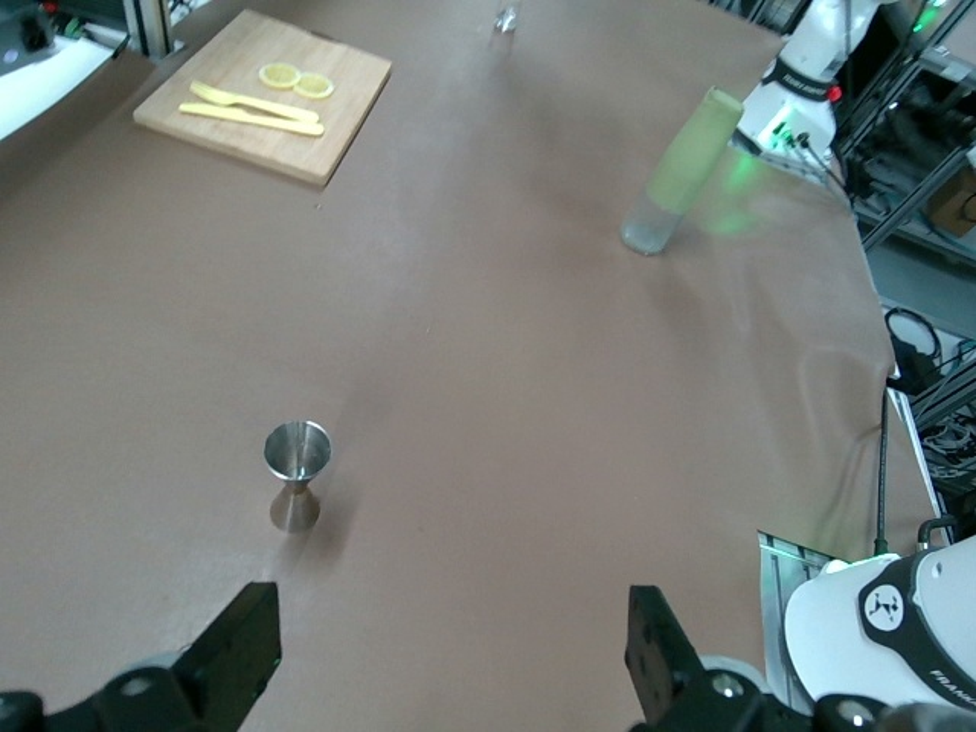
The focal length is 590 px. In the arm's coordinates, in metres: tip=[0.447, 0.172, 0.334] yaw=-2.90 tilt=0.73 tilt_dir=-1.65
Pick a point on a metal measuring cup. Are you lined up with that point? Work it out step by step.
Metal measuring cup: pixel (298, 475)
Going straight down, the gripper lands at: (361, 709)
Error right in the image ≈ -0.068 m
Error up in the image ≈ 0.143 m
Image right, in the arm's axes = (cos(yaw), sin(yaw)) = (cos(-2.90), sin(-2.90)) = (-0.971, -0.239)
Image up, in the arm's axes = (-sin(yaw), cos(yaw)) = (0.239, -0.971)
Move = error right × image right + error up × image up = -0.068 × (-0.971, -0.239) + 0.143 × (0.239, -0.971) = (0.100, -0.123) m
Goal = tip + move = (0.447, 0.172) + (0.100, -0.123) = (0.547, 0.049) m
Distance to move = √(0.100² + (-0.123)²) = 0.159 m
Lined up (within 0.02 m)? 0.159 ≥ 0.02, so no
